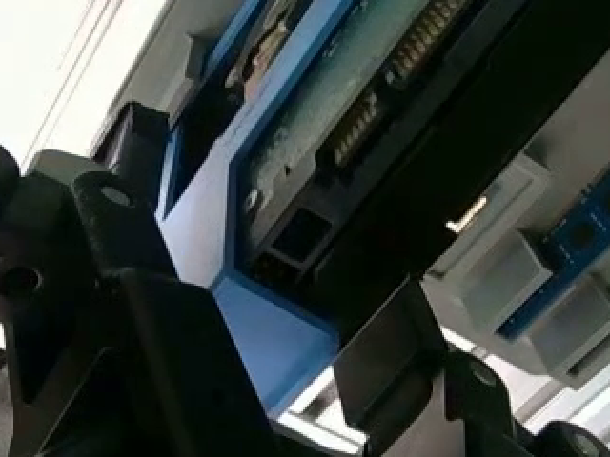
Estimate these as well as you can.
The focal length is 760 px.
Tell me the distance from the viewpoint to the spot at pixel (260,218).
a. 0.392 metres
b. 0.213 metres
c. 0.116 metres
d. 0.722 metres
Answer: c.
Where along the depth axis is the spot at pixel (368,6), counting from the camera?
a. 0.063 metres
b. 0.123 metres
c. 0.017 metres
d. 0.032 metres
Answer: b.
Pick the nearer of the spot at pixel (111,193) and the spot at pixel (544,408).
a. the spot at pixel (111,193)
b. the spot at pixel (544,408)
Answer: a.
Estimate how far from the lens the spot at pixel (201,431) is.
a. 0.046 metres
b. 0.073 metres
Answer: b.
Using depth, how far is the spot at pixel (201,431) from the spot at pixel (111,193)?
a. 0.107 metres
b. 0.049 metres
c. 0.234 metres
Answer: b.
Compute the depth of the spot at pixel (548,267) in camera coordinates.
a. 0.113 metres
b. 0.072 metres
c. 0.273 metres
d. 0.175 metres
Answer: c.
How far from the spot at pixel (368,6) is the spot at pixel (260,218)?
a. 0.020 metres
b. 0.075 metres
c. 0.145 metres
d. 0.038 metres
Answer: d.
